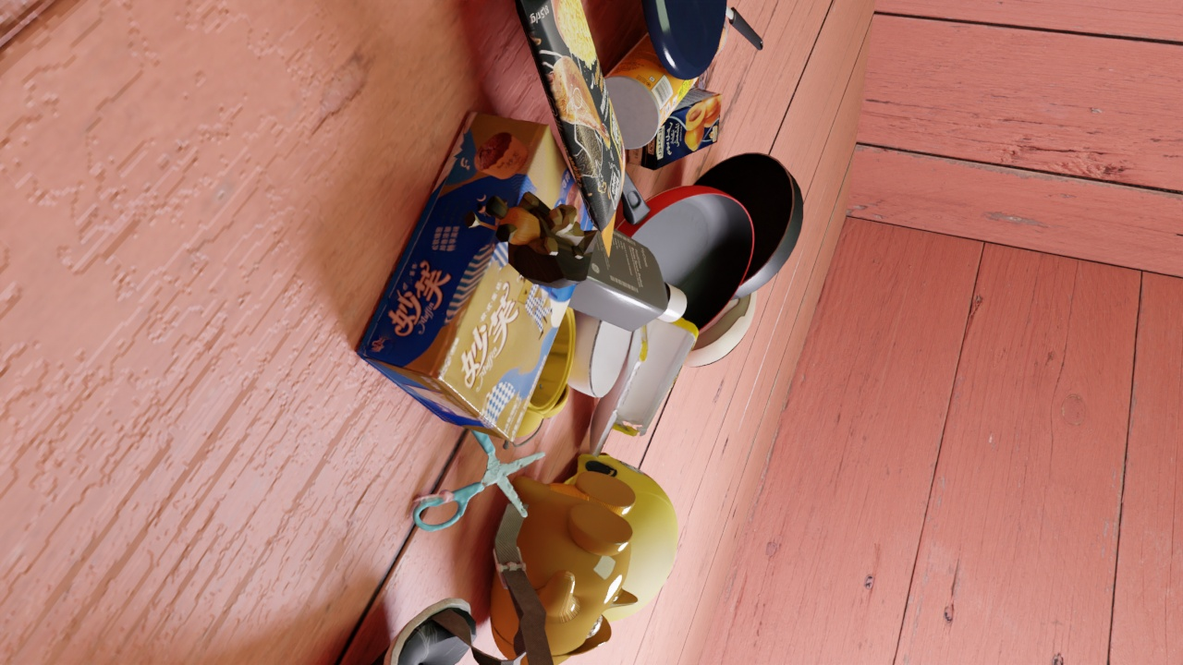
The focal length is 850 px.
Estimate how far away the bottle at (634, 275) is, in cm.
81.5
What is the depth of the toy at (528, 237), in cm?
55.7
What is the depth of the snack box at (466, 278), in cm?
65.1
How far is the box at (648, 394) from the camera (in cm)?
98.9
